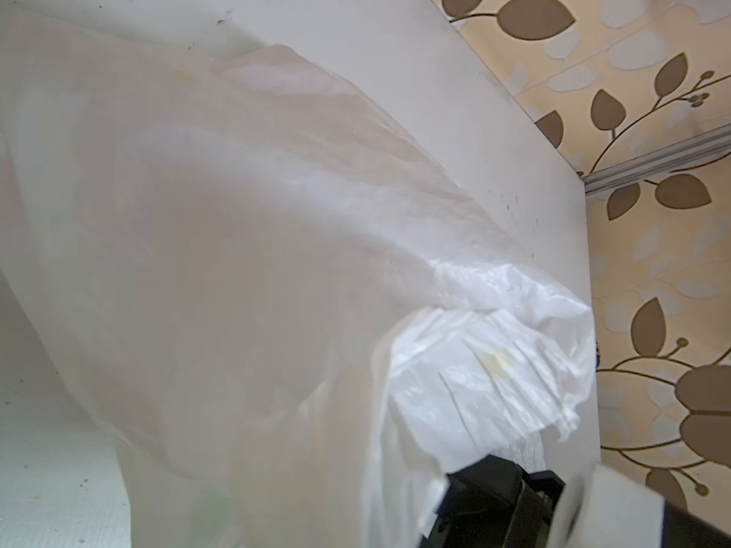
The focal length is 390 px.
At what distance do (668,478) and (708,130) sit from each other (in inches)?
23.64

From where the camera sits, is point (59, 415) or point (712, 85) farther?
point (712, 85)

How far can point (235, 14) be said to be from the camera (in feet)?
1.107

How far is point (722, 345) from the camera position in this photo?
2.208 feet

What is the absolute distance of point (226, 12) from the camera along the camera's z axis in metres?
0.332

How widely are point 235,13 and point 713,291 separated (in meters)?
0.849

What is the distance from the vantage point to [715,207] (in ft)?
2.436

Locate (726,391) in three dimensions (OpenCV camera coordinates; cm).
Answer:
(59.4, 18.3, 65.0)

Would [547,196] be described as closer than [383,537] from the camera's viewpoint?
No

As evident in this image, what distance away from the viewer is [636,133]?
0.784m

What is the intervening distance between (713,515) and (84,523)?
84.2 cm

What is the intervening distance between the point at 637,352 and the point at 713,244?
0.734ft

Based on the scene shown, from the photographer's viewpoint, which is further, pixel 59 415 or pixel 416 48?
pixel 416 48

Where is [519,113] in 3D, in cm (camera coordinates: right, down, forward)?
(27.8, -27.1, 72.1)

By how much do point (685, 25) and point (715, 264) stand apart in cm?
38.3

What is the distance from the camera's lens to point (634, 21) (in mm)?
598

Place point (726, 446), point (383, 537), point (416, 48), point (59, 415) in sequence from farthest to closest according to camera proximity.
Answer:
point (726, 446), point (416, 48), point (59, 415), point (383, 537)

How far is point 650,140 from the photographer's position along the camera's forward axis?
796 mm

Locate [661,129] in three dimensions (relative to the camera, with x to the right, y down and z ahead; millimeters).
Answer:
(564, -257, 766)

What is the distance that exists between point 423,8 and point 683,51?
41.9 centimetres

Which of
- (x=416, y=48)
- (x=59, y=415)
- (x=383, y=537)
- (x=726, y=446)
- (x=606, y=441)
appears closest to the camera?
(x=383, y=537)

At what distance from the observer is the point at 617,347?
0.784 m

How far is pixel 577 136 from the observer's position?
2.649 feet
